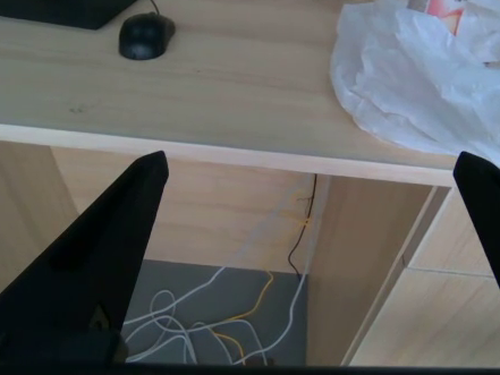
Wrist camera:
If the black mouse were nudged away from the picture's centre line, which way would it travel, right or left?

Left

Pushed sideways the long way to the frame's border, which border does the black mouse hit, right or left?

Right

